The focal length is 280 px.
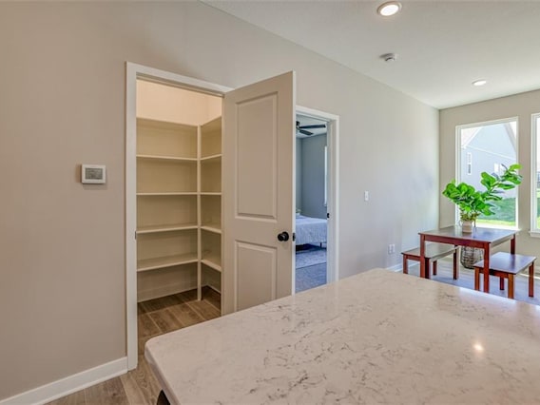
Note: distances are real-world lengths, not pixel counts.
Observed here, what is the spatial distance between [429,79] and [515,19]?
4.19 ft

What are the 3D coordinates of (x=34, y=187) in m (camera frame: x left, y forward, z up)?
(1.32, 1.65, 0.08)

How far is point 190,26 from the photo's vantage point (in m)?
2.15

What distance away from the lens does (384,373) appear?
58 cm

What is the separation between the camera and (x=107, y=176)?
6.14 feet

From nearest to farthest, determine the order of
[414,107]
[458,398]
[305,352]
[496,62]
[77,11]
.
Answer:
1. [458,398]
2. [305,352]
3. [77,11]
4. [496,62]
5. [414,107]

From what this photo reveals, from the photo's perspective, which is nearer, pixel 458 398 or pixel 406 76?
pixel 458 398

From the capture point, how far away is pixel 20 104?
161 centimetres

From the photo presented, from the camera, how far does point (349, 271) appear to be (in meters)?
3.33

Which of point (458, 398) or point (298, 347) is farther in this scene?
point (298, 347)

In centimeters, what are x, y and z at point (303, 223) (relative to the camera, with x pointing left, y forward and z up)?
(-65, 537, -41)

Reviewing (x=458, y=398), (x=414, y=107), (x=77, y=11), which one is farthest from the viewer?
(x=414, y=107)

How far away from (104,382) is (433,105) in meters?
5.50

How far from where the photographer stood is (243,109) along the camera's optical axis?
2.19 meters

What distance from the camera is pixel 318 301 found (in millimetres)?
950

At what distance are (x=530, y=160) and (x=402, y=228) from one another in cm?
206

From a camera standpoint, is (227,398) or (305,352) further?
(305,352)

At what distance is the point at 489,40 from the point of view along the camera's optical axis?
2.64 metres

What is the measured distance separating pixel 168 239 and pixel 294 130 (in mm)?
2179

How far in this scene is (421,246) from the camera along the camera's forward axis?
3.28 m

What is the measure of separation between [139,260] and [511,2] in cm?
408

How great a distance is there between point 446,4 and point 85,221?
9.92ft

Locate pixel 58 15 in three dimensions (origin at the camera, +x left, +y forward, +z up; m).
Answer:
(1.22, 1.69, 1.08)
